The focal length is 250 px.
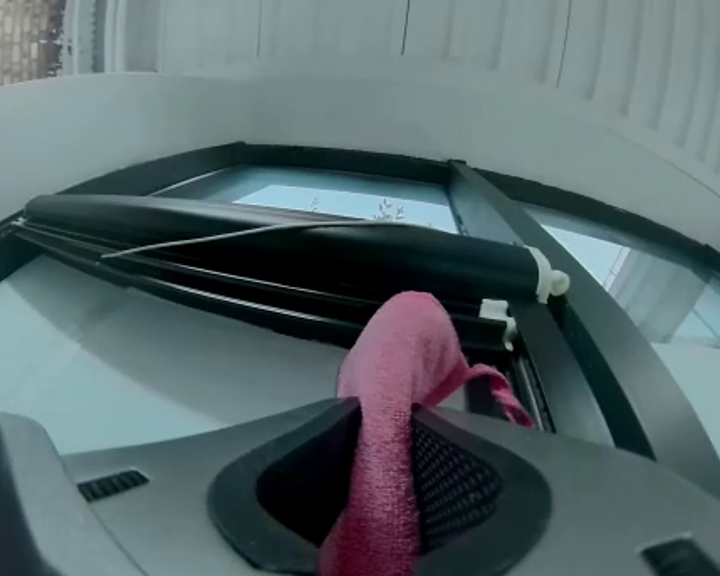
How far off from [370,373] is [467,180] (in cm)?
56.9

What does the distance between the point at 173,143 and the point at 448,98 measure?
101.8 centimetres

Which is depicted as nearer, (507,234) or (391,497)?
(391,497)

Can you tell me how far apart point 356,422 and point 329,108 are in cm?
115.1

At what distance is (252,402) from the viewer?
0.599ft

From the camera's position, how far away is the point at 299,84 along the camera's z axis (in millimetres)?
892

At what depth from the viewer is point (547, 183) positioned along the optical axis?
853mm

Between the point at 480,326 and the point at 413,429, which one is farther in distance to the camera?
the point at 480,326

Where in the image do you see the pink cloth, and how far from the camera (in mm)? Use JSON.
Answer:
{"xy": [383, 472], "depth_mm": 87}

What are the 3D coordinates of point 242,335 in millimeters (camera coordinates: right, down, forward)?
(-114, 46, 237)

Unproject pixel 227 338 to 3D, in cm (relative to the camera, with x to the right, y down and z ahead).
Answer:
(-12.8, 4.9, 23.2)

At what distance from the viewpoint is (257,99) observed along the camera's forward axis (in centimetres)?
95.1

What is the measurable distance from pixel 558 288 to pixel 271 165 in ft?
3.873

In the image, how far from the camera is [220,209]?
197 mm

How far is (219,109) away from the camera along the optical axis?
848mm

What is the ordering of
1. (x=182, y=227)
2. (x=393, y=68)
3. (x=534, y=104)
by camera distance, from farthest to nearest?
(x=393, y=68) > (x=534, y=104) > (x=182, y=227)

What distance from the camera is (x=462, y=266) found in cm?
16.4

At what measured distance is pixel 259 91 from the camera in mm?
933
